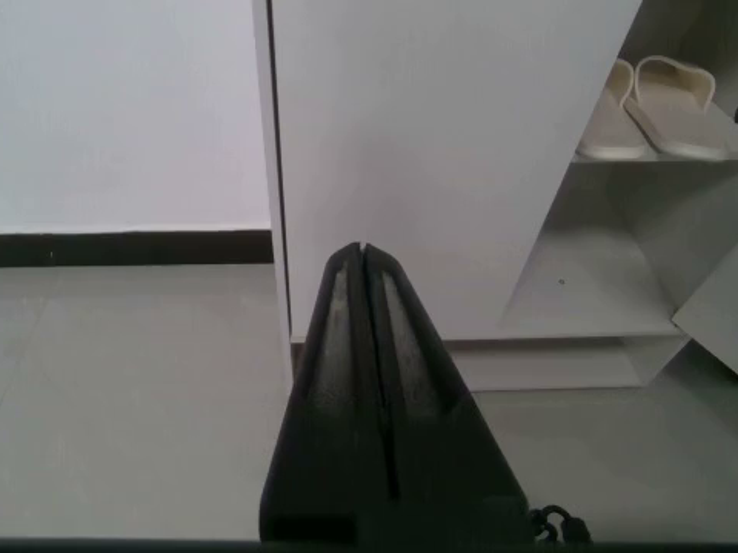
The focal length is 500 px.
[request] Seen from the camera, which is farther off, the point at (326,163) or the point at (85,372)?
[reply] The point at (85,372).
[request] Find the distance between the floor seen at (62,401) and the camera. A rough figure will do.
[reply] Approx. 20 in.
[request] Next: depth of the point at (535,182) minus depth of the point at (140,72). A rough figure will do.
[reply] Approx. -5 in.
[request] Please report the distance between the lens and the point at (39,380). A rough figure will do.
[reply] Approx. 21 in.
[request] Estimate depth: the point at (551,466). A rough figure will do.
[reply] Approx. 21 in.
